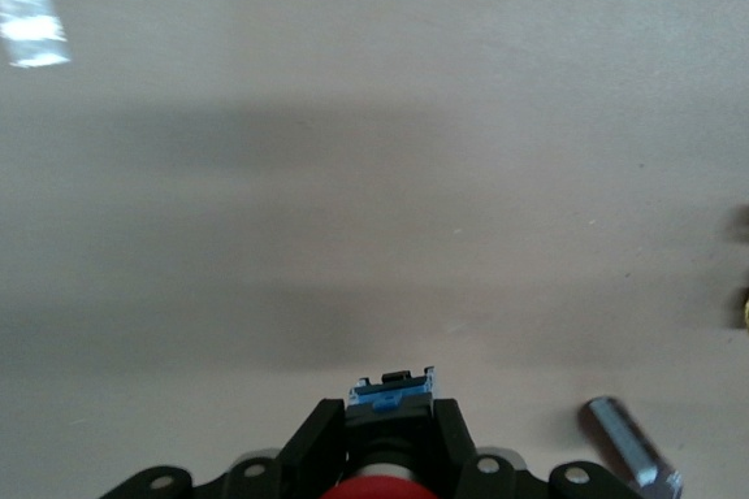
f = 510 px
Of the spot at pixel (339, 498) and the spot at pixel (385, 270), the spot at pixel (339, 498) is higher.
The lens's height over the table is 9.7 inches.
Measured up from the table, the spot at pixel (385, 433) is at 5.1 inches.
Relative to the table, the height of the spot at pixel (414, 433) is 5.1 inches.
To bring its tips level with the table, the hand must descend 4.3 inches.
